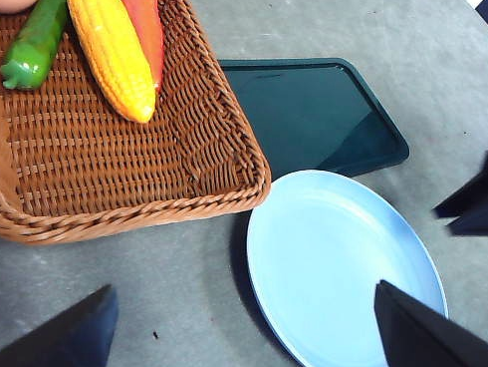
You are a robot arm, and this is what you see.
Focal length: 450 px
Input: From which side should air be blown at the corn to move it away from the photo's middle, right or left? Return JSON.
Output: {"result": "right"}
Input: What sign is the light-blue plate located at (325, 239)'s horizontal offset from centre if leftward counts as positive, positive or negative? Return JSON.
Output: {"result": "negative"}
